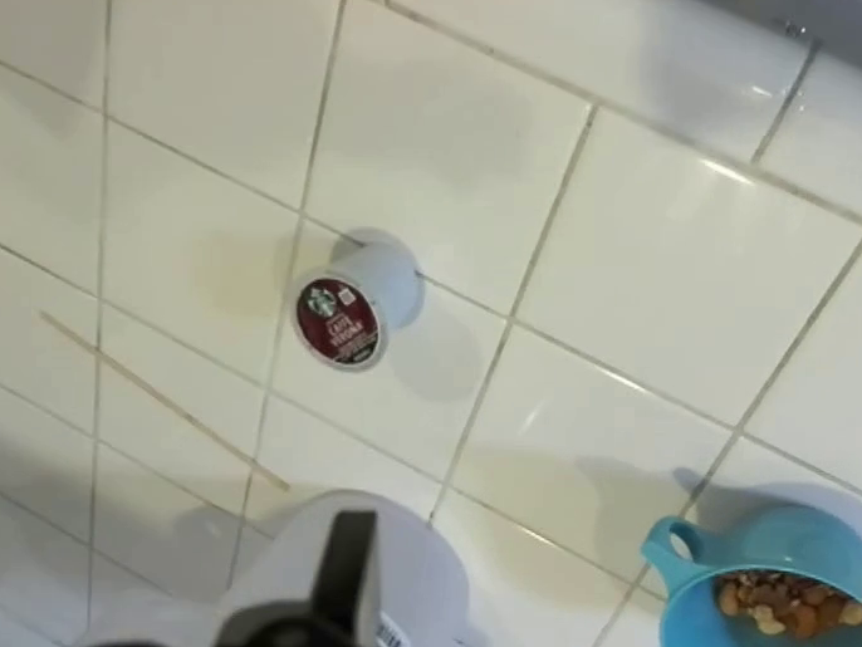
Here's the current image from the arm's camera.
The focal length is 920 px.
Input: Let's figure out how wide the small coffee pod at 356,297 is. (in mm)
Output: Maybe 41 mm.
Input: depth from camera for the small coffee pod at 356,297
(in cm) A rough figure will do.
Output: That's 39 cm.
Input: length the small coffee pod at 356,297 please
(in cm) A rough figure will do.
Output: Approximately 6 cm.
